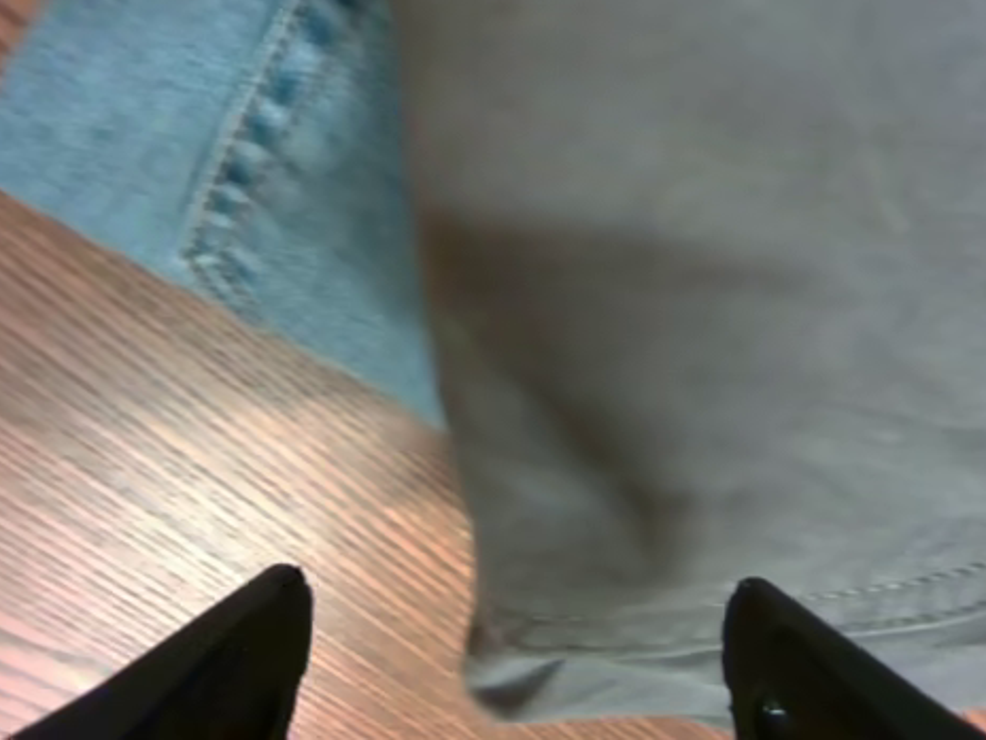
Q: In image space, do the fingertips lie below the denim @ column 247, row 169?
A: yes
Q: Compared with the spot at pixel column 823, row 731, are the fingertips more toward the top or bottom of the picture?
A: top
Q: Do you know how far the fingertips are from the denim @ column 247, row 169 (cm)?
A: 11.8 cm
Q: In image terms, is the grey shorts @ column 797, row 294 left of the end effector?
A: no
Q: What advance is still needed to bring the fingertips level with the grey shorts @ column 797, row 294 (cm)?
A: 10.5 cm
